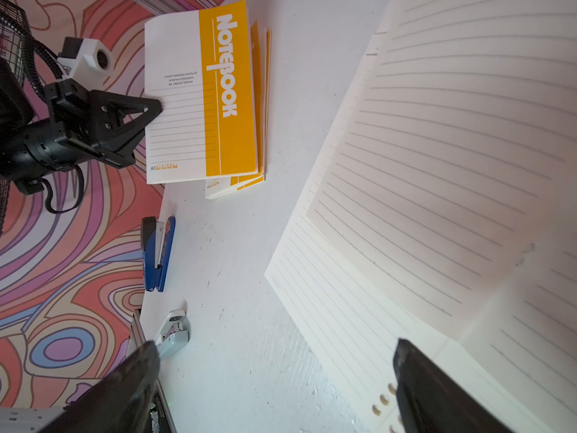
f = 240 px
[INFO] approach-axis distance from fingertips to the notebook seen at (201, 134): 25.1 centimetres.
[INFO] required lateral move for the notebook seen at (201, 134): Left.
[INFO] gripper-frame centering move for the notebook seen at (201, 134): 10.0 centimetres to the left / 3.8 centimetres up.
